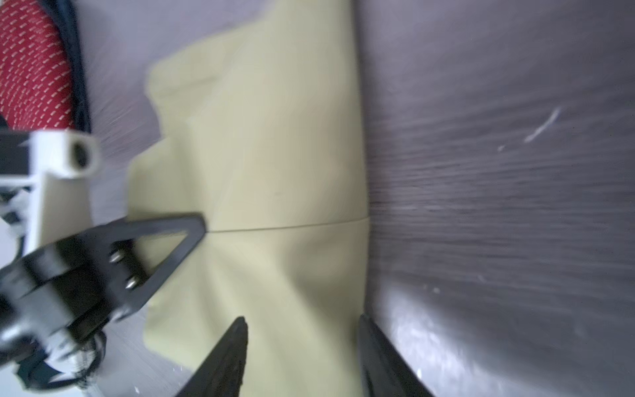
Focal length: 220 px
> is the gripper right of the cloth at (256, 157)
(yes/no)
yes
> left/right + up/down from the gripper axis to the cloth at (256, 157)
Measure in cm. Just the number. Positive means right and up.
[-2.6, 5.0]
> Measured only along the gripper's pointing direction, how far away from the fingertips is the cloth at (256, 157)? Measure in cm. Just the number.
6.4
